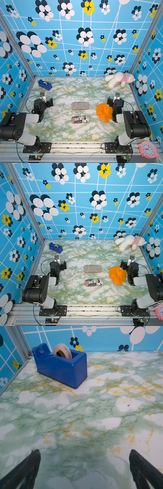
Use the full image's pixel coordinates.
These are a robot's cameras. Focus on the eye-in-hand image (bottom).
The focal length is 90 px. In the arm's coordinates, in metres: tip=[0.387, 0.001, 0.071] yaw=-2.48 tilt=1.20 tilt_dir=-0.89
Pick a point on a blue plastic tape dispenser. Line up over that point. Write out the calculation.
Blue plastic tape dispenser: at (61, 366)
Where the gripper would land: (84, 467)
Offset right in the picture ≈ -0.055 m
Offset up in the picture ≈ 0.193 m
Picture right, in the arm's axes = (cos(yaw), sin(yaw)) = (cos(-2.48), sin(-2.48)) = (-0.789, -0.614)
Picture up, in the arm's axes = (-sin(yaw), cos(yaw)) = (0.614, -0.789)
Move = offset right × picture right + offset up × picture up = -0.055 × (-0.789, -0.614) + 0.193 × (0.614, -0.789) = (0.162, -0.119) m
Goal = tip + move = (0.387, 0.001) + (0.162, -0.119) = (0.549, -0.118) m
Distance to move = √(0.162² + (-0.119)²) = 0.201 m
Lined up to begin with (within 0.02 m)? 0.201 ≥ 0.02, so no
